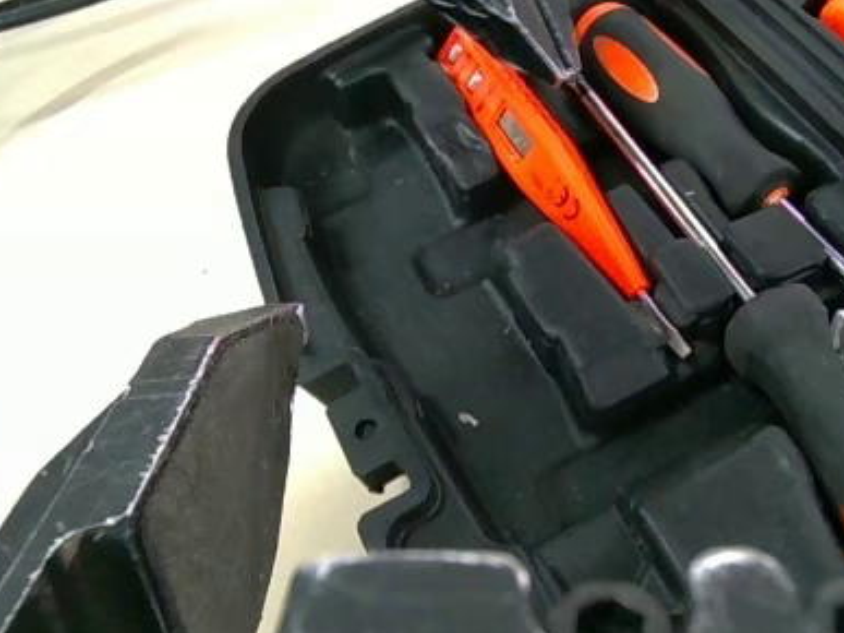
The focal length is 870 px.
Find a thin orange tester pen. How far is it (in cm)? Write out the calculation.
Position in the image: (544, 158)
Edges: (543, 215), (592, 176)
Apparent span = √((592 − 543)² + (215 − 176)²) = 63 px
True span ≈ 1.6 cm
Distance from the camera = focal length × true span ÷ apparent span = 870 × 1.6 ÷ 63 = 22.1 cm
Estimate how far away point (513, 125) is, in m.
0.223
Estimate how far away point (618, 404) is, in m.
0.187
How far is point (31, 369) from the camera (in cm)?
24.6
